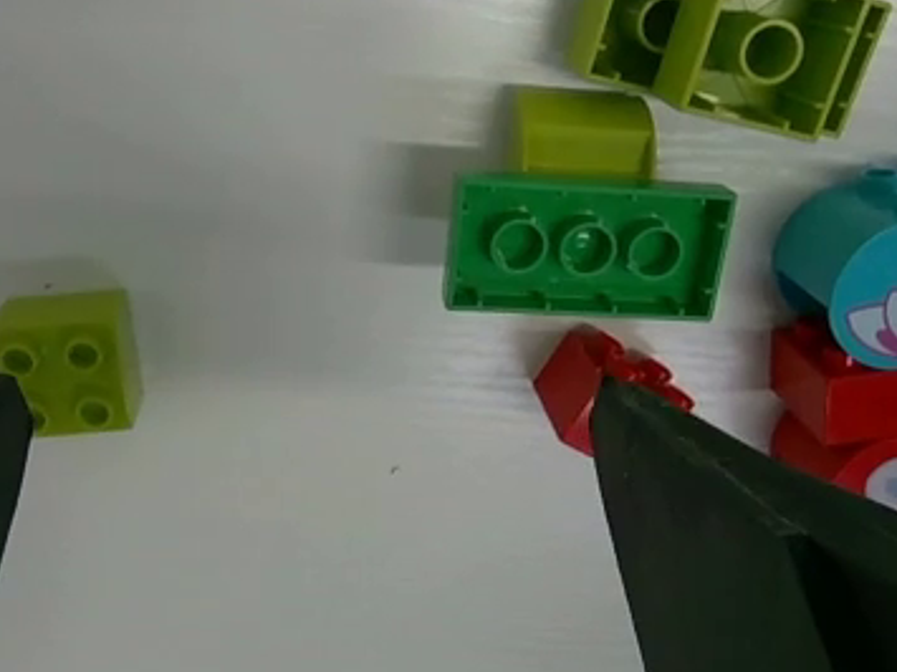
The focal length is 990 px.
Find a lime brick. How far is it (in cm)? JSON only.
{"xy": [69, 352], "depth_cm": 24.1}
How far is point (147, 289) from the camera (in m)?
0.26
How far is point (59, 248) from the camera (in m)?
0.25
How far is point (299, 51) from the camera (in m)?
0.24
